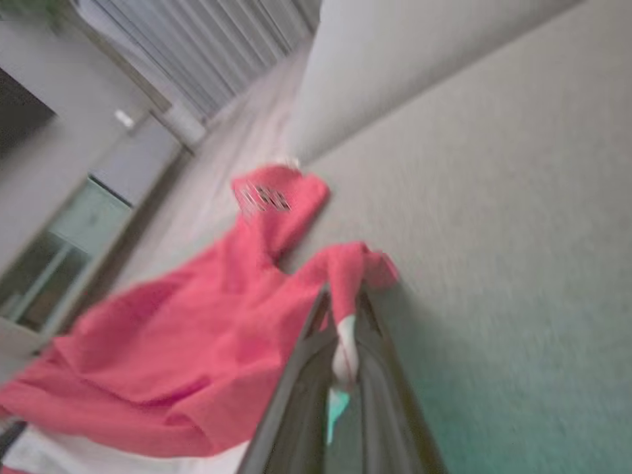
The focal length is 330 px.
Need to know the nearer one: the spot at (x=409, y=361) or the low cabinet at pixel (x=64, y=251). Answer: The spot at (x=409, y=361)
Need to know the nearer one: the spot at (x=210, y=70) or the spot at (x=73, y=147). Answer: The spot at (x=73, y=147)
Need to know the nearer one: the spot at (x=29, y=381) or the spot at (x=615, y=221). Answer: The spot at (x=615, y=221)
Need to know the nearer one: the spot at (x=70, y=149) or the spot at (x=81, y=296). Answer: The spot at (x=81, y=296)
